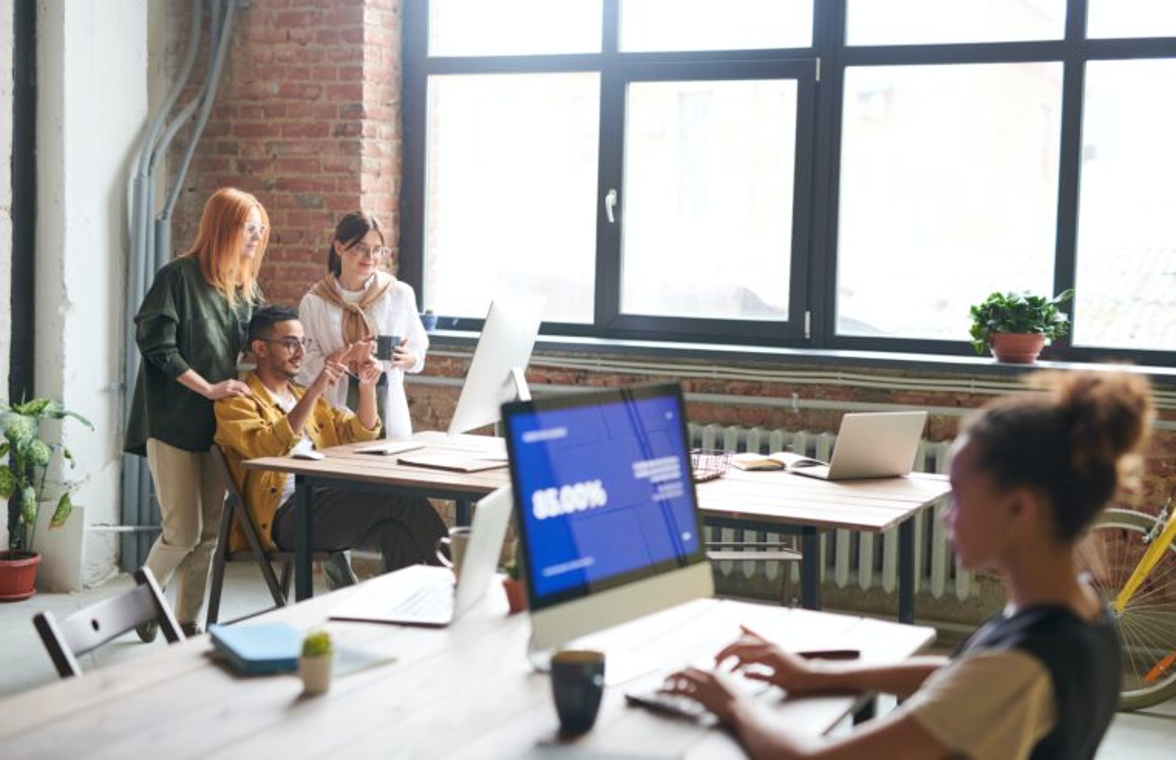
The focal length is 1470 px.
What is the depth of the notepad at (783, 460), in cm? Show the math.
Opposite edges: (731, 464), (822, 461)
True span ≈ 28.6 cm
Span in pixels = √((822 - 731)² + (464 - 461)²) = 91 px
Distance from the camera = focal length × true span / span in pixels = 1470 × 28.6 / 91 = 462.0 cm
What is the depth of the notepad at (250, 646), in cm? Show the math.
Opposite edges: (209, 639), (303, 636)
True span ≈ 15.4 cm
Span in pixels = √((303 - 209)² + (639 - 636)²) = 94 px
Distance from the camera = focal length × true span / span in pixels = 1470 × 15.4 / 94 = 240.8 cm
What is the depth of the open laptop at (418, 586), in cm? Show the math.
Opposite edges: (332, 619), (511, 489)
True span ≈ 40.5 cm
Span in pixels = √((511 - 332)² + (619 - 489)²) = 221 px
Distance from the camera = focal length × true span / span in pixels = 1470 × 40.5 / 221 = 269.4 cm
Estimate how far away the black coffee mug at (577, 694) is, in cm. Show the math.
Opposite edges: (576, 649), (576, 738)
True span ≈ 12.7 cm
Span in pixels = 738 - 649 = 89 px
Distance from the camera = focal length × true span / span in pixels = 1470 × 12.7 / 89 = 209.8 cm
